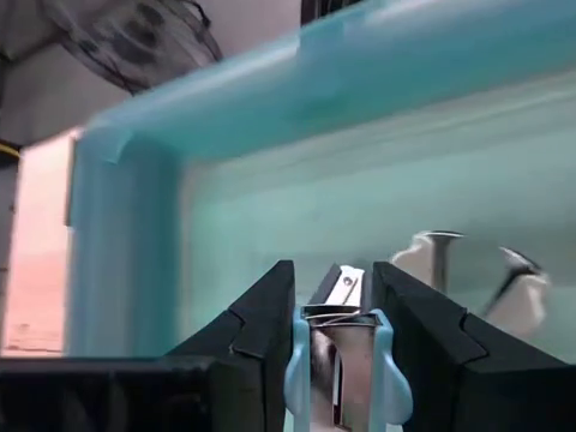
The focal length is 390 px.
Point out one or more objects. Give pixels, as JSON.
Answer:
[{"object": "stapler remover", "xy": [341, 342]}]

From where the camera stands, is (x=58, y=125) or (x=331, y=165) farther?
(x=58, y=125)

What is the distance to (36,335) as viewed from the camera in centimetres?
28.2

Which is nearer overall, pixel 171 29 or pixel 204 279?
pixel 204 279

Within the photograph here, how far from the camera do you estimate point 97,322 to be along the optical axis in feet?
0.627

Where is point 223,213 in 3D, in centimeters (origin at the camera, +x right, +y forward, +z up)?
(-3.6, 22.0, 0.2)

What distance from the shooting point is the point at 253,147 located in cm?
21.1

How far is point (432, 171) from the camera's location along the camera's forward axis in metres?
0.167

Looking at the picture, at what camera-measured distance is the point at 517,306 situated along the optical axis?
10.2 cm

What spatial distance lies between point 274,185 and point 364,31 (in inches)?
3.76

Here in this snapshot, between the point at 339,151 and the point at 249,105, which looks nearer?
the point at 249,105

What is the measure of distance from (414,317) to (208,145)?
15.9cm

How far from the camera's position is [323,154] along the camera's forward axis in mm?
195

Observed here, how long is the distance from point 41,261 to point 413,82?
0.288 m

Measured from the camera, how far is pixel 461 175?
0.161m

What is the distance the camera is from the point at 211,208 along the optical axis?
22.5 centimetres

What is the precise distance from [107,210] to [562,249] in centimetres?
20.0

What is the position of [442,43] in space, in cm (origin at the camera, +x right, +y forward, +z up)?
(5.6, 13.9, 6.2)
